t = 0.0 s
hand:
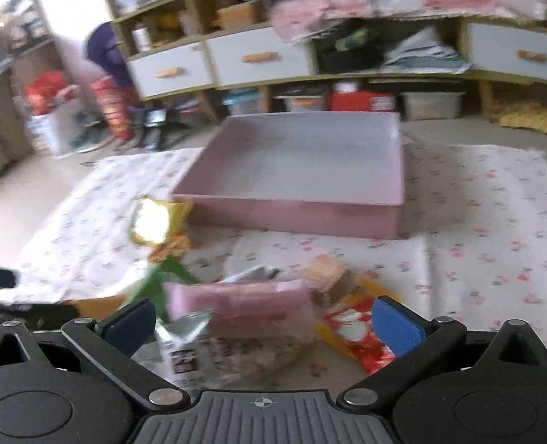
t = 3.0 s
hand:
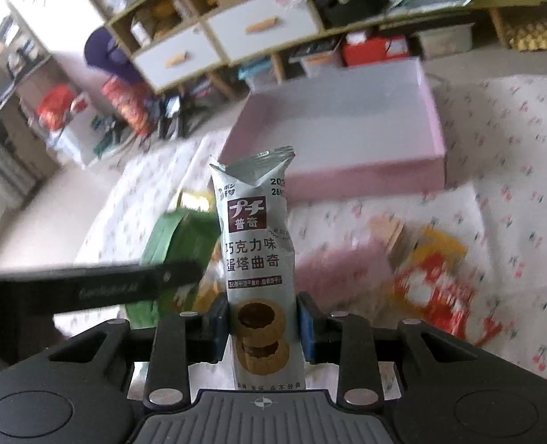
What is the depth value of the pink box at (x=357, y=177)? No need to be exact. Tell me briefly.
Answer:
0.31 m, roughly.
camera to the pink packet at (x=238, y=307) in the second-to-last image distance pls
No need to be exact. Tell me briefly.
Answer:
Approximately 0.22 m.
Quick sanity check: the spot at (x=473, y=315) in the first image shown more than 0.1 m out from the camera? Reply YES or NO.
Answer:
YES
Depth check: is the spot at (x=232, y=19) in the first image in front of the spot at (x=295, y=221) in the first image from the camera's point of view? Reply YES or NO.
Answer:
NO
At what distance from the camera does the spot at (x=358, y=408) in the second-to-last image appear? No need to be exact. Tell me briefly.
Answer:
Approximately 0.05 m.
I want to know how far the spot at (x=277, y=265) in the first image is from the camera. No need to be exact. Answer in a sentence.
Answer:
That's 0.34 m.
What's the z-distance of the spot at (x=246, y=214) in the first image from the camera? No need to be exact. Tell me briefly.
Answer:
About 0.36 m from the camera.
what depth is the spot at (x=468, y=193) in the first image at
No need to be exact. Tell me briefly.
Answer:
About 0.35 m.
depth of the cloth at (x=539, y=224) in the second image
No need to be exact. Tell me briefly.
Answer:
Looks like 0.22 m.
